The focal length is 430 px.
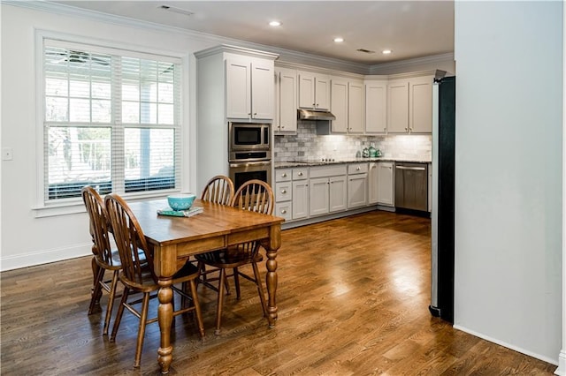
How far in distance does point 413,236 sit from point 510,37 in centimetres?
353

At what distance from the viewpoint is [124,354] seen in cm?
257

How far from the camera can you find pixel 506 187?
261 centimetres

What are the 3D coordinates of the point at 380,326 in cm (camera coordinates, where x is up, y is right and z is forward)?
(-95, 67, 297)

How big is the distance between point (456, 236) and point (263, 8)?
121 inches

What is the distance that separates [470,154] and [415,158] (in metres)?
4.99

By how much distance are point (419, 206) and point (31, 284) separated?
550 cm

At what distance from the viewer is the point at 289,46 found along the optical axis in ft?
20.9

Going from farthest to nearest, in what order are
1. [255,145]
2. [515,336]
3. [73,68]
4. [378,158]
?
[378,158], [255,145], [73,68], [515,336]

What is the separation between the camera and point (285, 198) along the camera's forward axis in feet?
19.8

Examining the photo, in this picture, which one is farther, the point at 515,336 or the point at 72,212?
the point at 72,212

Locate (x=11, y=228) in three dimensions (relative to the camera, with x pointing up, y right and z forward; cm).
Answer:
(-40, -269, 432)

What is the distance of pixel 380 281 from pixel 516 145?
181 centimetres

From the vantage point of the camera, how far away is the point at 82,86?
4668 mm

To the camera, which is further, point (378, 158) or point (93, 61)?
point (378, 158)

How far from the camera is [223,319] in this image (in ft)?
10.1

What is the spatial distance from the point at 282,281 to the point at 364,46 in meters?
4.03

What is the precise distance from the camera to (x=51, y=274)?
13.6 ft

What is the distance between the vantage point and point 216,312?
316cm

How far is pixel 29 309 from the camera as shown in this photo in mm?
3264

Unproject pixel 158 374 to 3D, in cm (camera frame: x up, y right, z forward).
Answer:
(-101, -67, 235)

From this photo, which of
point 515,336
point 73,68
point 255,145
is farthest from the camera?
point 255,145
